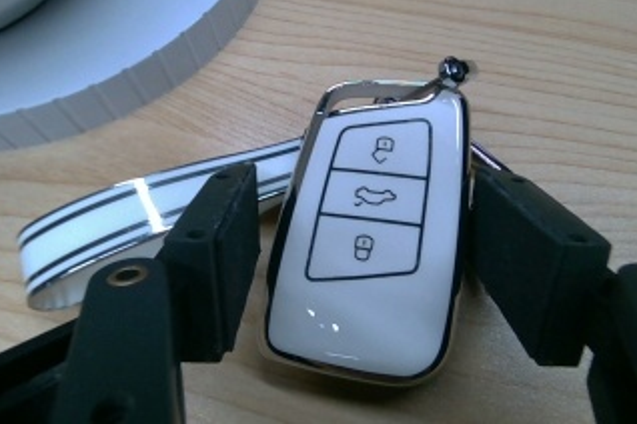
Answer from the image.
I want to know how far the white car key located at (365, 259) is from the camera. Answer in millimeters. 89
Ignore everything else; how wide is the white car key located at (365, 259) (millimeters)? 37
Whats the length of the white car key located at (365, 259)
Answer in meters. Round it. 0.06
